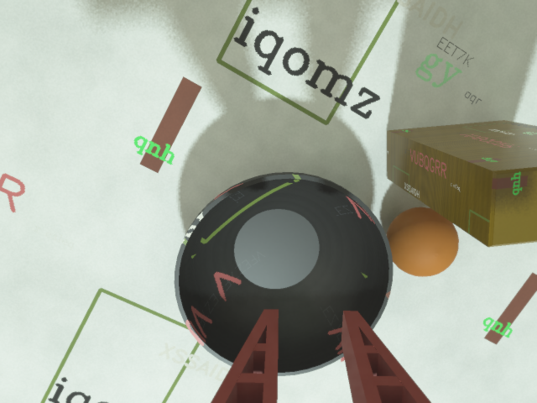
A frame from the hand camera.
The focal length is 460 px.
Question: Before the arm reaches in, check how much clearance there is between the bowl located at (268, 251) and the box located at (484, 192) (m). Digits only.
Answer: 0.016

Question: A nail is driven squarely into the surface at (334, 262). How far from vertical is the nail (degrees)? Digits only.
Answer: 40

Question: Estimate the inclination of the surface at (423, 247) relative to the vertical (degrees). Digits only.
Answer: 66

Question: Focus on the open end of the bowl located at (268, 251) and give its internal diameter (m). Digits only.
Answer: 0.079

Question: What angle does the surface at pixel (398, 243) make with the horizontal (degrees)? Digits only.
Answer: 64

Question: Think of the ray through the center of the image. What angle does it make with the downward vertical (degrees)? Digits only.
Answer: 17

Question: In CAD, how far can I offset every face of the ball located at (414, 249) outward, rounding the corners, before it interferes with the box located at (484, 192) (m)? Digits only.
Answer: 0.011

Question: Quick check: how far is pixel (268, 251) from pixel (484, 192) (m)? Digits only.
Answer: 0.102

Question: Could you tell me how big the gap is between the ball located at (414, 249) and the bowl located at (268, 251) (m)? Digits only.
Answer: 0.008

